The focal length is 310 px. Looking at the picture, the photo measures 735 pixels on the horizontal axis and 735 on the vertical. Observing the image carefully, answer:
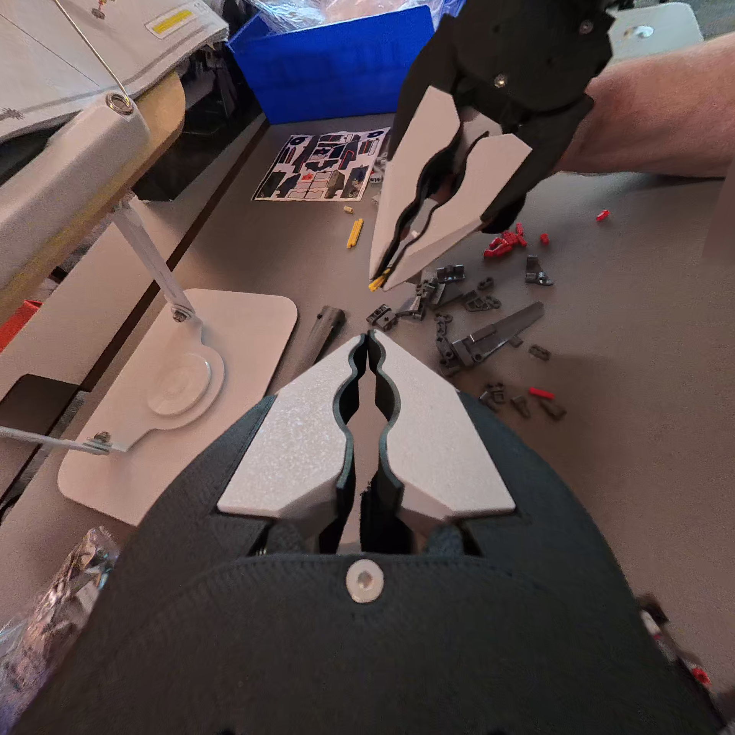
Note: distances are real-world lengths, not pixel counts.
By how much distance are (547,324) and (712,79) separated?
186 mm

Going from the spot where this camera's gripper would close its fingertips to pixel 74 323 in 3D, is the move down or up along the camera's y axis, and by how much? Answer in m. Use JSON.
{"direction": "up", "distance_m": 0.037}

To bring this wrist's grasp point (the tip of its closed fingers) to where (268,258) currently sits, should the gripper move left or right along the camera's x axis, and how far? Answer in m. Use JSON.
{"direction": "left", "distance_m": 0.114}

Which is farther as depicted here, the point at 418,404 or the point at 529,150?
the point at 529,150

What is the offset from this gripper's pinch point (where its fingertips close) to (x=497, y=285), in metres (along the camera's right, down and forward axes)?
(0.115, -0.057, 0.122)

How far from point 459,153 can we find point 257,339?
22.2cm

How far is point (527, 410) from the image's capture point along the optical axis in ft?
0.706

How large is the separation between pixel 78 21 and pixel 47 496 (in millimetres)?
339

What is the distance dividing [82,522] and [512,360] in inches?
14.52

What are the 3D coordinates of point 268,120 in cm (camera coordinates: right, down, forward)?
(-16.7, -41.6, 52.0)

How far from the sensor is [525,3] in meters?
0.146

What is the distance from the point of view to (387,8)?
1.348 ft

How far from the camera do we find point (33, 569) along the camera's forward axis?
24.0 centimetres

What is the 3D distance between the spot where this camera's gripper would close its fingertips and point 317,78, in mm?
480

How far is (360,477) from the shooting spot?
222 mm

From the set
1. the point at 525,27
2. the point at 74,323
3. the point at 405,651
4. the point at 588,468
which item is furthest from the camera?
the point at 74,323

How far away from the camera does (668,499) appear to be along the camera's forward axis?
180 mm

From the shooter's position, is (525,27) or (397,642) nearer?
(397,642)

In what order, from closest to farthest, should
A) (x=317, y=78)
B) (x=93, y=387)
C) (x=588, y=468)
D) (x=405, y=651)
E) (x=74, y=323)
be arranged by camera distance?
(x=405, y=651)
(x=588, y=468)
(x=93, y=387)
(x=74, y=323)
(x=317, y=78)

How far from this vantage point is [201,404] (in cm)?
26.9

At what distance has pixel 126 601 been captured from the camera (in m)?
0.050

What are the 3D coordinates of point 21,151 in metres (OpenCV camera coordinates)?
(-0.157, -0.098, 0.140)

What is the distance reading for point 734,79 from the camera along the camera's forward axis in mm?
207

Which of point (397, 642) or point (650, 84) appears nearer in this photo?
point (397, 642)

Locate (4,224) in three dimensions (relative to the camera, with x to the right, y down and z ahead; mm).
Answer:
(-148, -58, 125)

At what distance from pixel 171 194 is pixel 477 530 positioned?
0.580 m

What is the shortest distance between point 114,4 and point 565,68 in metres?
0.261
